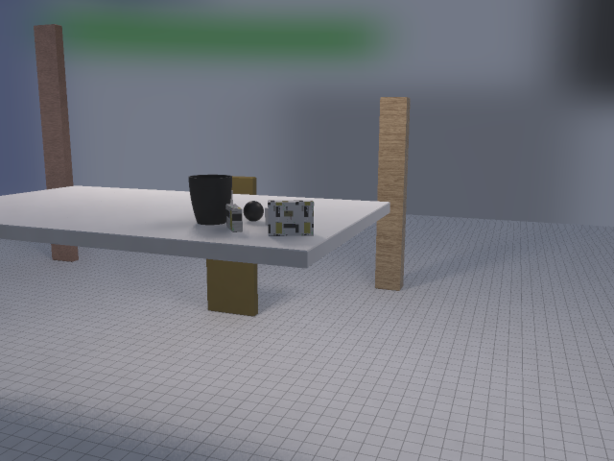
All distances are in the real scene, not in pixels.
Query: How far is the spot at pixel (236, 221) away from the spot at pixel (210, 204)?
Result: 0.09 m
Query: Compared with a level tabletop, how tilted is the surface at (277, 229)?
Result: 90°
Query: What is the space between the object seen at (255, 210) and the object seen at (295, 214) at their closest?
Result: 0.12 m
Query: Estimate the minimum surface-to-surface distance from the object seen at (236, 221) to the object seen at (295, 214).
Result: 0.05 m
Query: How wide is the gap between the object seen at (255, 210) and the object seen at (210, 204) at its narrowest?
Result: 0.03 m
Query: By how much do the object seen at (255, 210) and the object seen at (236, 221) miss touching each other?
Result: 0.04 m
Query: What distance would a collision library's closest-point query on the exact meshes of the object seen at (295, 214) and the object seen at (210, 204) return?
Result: 0.13 m
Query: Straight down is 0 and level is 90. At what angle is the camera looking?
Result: 79°
